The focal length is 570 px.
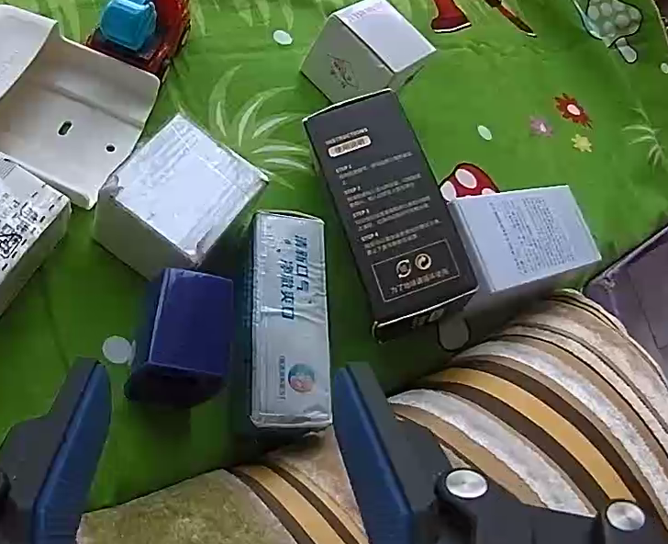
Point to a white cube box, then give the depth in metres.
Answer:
(367, 44), 0.232 metres

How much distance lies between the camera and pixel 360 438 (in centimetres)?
10.1

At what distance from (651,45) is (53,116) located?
478 mm

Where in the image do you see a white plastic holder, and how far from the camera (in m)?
(46, 104), 0.198 m

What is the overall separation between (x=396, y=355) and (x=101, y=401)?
0.141 meters

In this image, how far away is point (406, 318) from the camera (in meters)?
0.191

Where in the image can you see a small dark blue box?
(183, 347)

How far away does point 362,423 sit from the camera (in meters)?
0.100

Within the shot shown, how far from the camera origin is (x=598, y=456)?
0.548 ft

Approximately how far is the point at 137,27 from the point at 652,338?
0.512 m

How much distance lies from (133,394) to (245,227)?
0.069 metres

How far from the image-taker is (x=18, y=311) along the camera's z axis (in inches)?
6.58

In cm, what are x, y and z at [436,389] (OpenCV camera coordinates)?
(3.9, 4.3, 20.6)

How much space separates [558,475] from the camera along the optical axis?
158mm

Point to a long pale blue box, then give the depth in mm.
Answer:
(291, 324), 175 mm

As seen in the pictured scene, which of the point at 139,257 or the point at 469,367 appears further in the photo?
the point at 469,367

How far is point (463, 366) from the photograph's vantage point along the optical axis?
0.719ft

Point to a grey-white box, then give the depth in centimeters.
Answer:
[523, 237], 23.2 centimeters

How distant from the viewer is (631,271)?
1.629ft

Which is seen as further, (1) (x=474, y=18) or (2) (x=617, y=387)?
(1) (x=474, y=18)

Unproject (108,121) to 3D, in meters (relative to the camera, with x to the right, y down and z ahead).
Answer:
(-0.089, -0.060, 0.208)

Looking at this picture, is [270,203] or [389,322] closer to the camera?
[389,322]

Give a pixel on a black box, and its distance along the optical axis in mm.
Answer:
(390, 214), 198 mm
